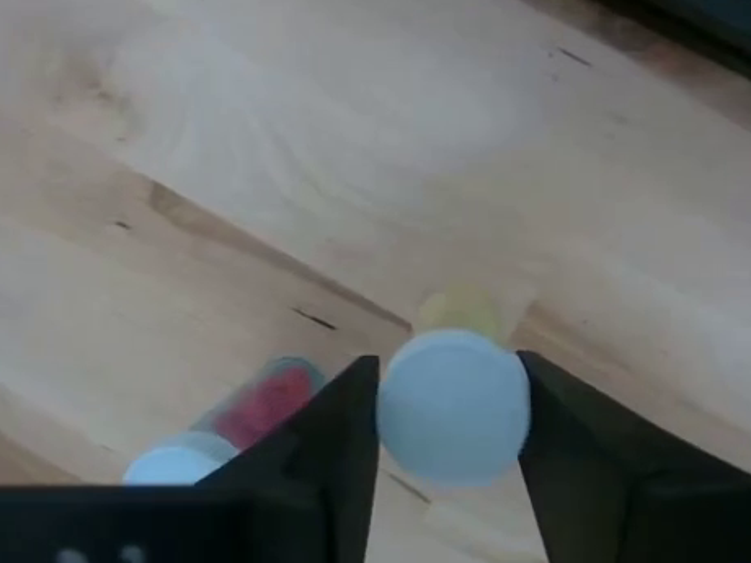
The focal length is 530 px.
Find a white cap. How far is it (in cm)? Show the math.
Position in the image: (454, 416)
Endpoints: (453, 330), (453, 485)
Apparent span = 485 - 330 = 155 px
Physical span: about 2.6 cm
Distance from the camera = focal length * physical span / apparent span = 530 * 2.6 / 155 = 8.9 cm
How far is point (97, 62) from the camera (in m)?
0.148
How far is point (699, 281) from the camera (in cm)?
13.2
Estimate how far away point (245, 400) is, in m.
0.127
